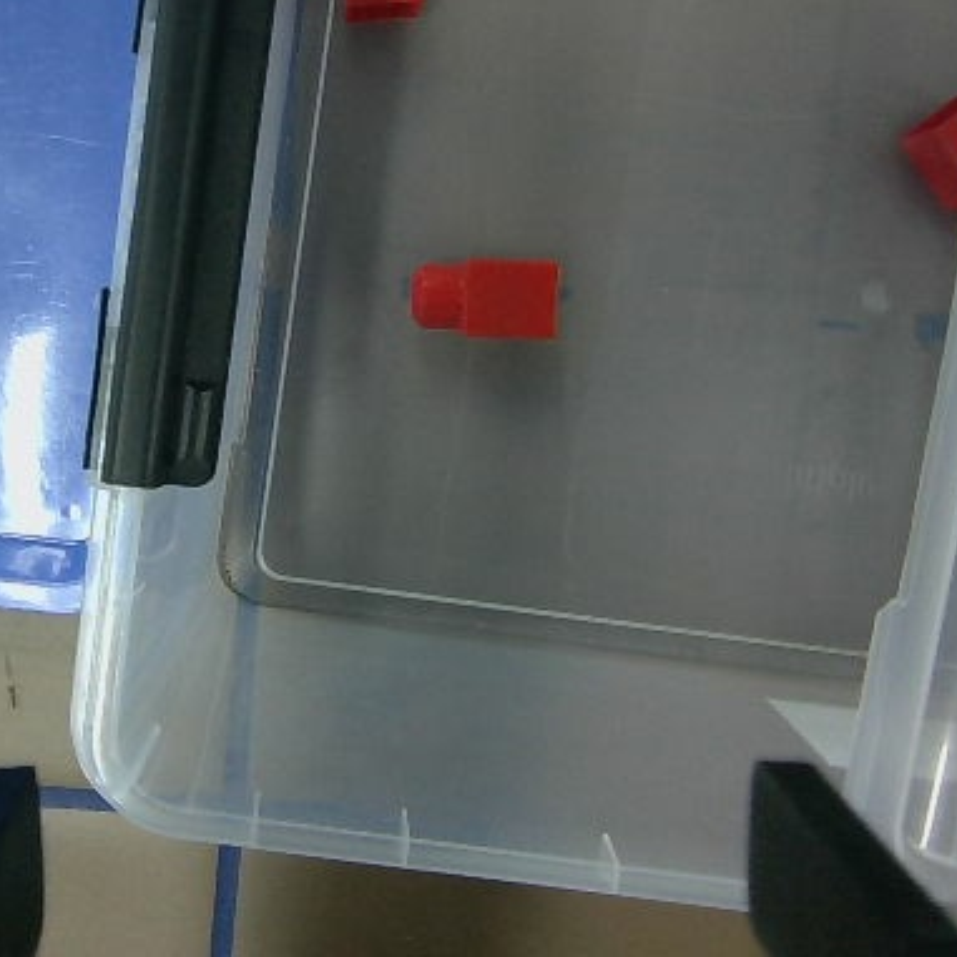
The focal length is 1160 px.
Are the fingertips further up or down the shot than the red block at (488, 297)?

Down

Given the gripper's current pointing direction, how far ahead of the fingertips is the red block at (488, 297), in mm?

About 308 millimeters

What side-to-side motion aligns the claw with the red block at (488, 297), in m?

Right by 0.057 meters

